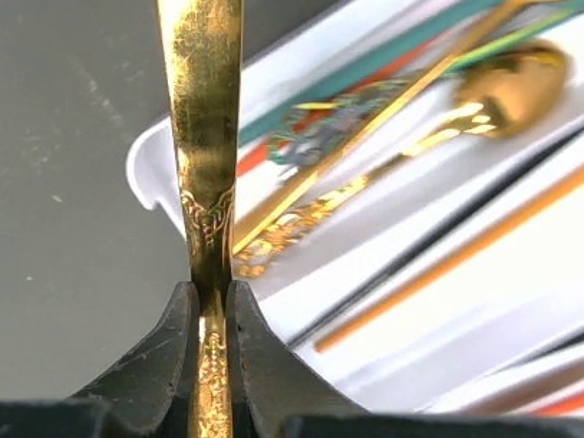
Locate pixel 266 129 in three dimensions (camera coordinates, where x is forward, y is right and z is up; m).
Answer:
(0.221, -0.011, 0.035)

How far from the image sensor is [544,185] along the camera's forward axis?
0.829 feet

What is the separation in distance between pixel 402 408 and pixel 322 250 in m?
0.094

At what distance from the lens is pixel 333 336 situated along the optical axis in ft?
0.860

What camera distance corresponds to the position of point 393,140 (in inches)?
9.11

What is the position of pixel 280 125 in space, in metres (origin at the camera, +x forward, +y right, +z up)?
(0.220, -0.005, 0.036)

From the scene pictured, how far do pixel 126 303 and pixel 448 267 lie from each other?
0.145m

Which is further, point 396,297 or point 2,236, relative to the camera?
point 396,297

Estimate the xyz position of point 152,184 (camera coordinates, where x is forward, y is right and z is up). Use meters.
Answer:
(0.230, -0.058, 0.014)

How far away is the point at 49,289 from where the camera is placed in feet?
0.790

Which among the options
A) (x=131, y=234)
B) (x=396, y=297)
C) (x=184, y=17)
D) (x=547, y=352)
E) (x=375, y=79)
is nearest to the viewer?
(x=184, y=17)

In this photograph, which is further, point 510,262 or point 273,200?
point 510,262

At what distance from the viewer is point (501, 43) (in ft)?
0.725

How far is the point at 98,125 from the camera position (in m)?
0.222

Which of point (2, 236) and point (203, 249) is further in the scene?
point (2, 236)

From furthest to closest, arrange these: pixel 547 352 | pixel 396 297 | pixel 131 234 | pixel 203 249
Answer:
pixel 547 352, pixel 396 297, pixel 131 234, pixel 203 249

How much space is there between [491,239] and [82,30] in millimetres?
193

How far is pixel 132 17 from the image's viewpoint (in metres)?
0.211

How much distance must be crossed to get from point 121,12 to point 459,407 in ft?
0.783

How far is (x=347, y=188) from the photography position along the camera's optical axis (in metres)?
0.237

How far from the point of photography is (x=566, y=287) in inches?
10.66

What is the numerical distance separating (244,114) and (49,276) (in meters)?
0.112

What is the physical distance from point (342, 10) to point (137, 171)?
0.337 ft
